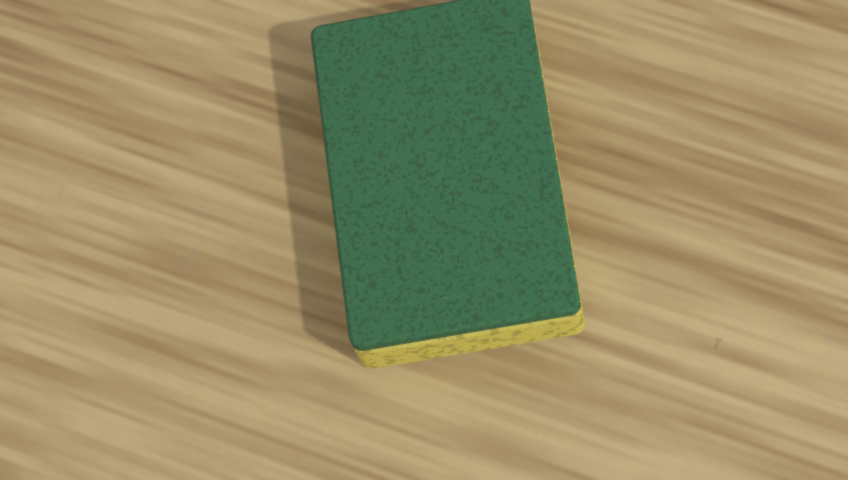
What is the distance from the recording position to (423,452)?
0.60m

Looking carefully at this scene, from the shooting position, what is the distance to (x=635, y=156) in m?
0.62

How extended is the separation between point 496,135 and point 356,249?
0.168 feet

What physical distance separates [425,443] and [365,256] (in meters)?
0.06

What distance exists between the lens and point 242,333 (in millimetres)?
622

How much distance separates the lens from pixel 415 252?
597mm

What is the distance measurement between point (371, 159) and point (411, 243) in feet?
0.09

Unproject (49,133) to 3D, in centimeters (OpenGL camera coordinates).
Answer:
(-11.4, 3.2, -65.2)

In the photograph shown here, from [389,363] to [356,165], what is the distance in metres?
0.06

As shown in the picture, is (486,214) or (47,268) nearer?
(486,214)

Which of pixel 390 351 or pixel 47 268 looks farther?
pixel 47 268

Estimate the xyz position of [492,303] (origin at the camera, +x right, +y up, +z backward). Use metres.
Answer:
(0.019, -0.017, -0.588)

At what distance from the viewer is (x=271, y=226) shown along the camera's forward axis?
2.072 ft

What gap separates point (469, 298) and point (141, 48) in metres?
0.14

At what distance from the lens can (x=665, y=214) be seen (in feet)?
2.02

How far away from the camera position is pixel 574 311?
58.7 centimetres

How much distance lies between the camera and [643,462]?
0.59 metres

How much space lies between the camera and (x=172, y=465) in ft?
2.00

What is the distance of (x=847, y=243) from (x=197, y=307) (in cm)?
18.8

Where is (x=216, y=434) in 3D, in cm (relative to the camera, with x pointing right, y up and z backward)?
(-5.9, -5.6, -61.2)
